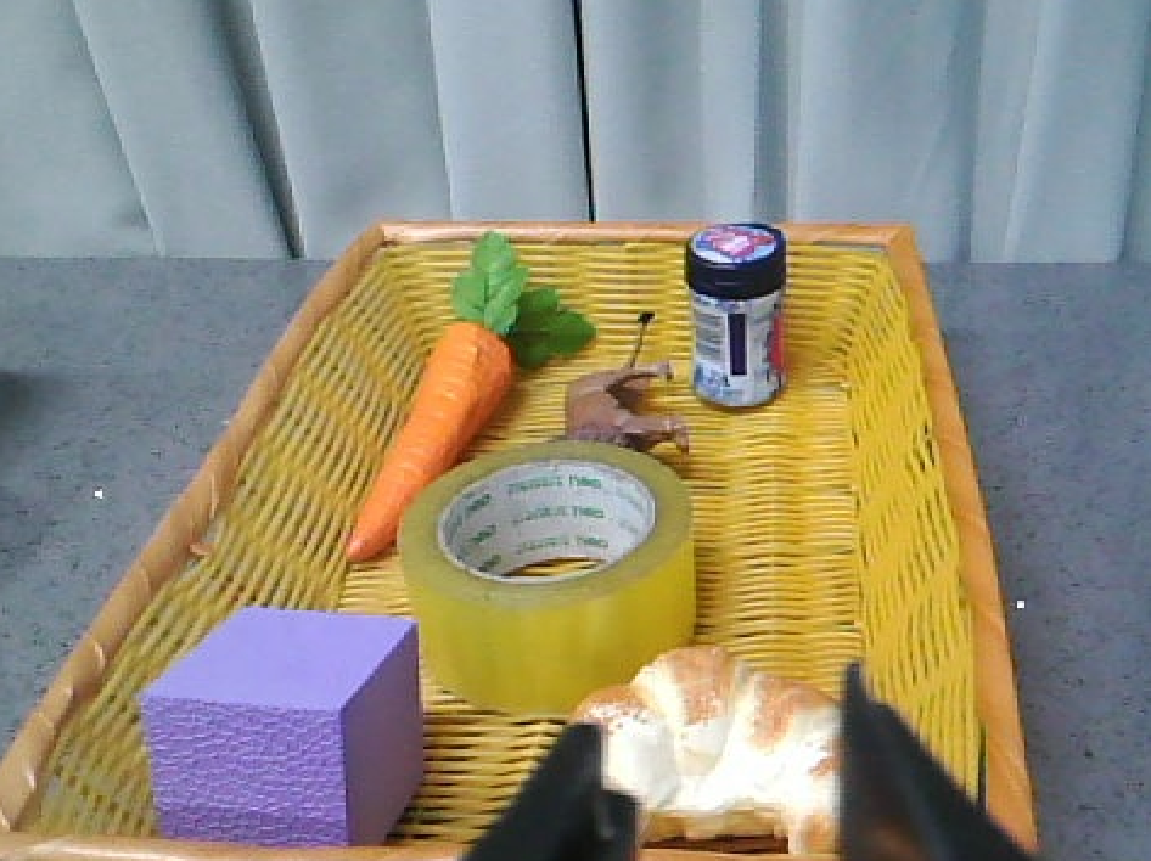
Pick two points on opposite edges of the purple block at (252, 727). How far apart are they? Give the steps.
True size ≈ 8.1 cm
Opposite edges: (142, 727), (422, 727)
Apparent size = 422 − 142 = 280 px
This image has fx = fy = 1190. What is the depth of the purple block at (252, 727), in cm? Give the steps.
Distance from the camera = focal length × true size ÷ apparent size = 1190 × 8.1 ÷ 280 = 34.4 cm
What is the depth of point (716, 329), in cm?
56.4
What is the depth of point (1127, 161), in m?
0.711
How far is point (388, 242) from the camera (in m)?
0.604
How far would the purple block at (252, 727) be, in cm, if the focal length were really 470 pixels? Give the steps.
Distance from the camera = focal length × true size ÷ apparent size = 470 × 8.1 ÷ 280 = 13.6 cm
